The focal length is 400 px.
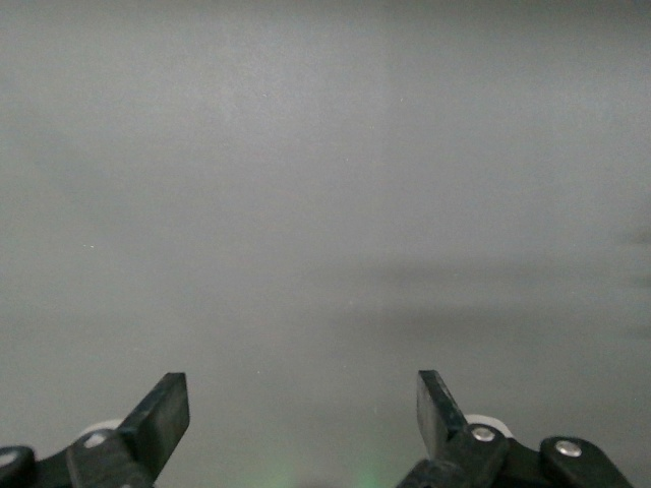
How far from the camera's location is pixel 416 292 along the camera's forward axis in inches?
22.70

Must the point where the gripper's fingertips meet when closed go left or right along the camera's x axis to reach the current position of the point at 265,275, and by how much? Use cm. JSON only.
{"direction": "left", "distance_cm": 8.1}

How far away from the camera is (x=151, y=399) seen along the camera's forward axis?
128 millimetres

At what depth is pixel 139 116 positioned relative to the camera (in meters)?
0.537

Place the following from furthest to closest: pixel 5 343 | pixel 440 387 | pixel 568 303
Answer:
pixel 5 343 → pixel 568 303 → pixel 440 387

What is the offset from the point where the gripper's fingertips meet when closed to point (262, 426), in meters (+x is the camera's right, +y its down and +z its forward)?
(-0.095, 0.223, 0.464)

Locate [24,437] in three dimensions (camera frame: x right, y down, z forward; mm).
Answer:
(-499, 311, 644)

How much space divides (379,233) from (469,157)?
16.0 cm

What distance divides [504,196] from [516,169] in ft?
0.131

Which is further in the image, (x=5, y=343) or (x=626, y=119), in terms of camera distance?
(x=5, y=343)

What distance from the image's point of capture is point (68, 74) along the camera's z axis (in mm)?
529

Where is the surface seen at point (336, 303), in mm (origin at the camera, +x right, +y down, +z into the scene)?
(11, 81, 583)

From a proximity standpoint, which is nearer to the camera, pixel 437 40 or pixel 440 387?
pixel 440 387

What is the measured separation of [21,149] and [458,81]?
0.610 m

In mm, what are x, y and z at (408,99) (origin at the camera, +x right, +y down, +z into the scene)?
(106, -199, 523)

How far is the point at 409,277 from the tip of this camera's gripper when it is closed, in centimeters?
42.8

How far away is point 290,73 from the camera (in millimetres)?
521

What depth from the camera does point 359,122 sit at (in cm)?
53.1

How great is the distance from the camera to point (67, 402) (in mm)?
629

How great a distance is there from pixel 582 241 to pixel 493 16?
32.8cm

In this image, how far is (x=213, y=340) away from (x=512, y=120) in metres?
0.530

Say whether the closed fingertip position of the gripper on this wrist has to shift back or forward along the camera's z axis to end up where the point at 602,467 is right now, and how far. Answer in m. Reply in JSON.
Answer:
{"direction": "back", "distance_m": 0.074}

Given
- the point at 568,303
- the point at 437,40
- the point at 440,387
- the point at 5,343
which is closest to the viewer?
the point at 440,387

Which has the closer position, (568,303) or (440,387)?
(440,387)

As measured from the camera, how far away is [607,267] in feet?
1.840

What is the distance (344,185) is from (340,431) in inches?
15.25

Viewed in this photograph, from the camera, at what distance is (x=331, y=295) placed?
581 millimetres
